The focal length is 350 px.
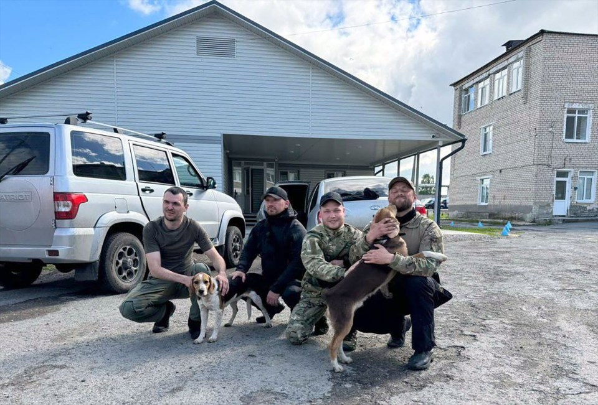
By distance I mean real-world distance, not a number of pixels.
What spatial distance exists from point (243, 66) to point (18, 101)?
7147 mm

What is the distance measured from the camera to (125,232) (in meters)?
4.91

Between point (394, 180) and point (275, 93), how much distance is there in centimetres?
982

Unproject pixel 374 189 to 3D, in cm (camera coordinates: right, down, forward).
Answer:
(137, -24, 643)

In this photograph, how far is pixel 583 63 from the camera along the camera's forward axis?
63.2 feet

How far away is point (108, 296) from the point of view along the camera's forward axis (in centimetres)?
475

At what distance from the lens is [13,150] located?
14.2ft

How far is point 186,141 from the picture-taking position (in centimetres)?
1191

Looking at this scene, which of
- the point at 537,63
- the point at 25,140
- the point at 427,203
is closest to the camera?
the point at 25,140

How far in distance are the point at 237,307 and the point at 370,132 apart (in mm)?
9640

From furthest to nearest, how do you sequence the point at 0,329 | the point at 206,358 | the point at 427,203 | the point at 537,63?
the point at 427,203, the point at 537,63, the point at 0,329, the point at 206,358

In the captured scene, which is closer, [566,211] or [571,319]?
[571,319]

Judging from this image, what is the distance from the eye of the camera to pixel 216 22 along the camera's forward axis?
470 inches

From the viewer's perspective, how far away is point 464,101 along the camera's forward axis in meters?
27.5

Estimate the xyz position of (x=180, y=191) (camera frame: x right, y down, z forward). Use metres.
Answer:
(-1.17, -0.11, 3.50)

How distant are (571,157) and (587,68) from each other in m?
4.91

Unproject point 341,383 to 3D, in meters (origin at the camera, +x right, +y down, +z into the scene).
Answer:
(0.30, 1.30, 2.53)

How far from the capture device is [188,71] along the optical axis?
11875mm

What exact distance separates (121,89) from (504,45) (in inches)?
947

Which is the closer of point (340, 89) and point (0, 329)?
point (0, 329)

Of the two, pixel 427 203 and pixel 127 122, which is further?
pixel 427 203

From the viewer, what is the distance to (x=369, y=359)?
2.93 m

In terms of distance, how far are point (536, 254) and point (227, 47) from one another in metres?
11.0
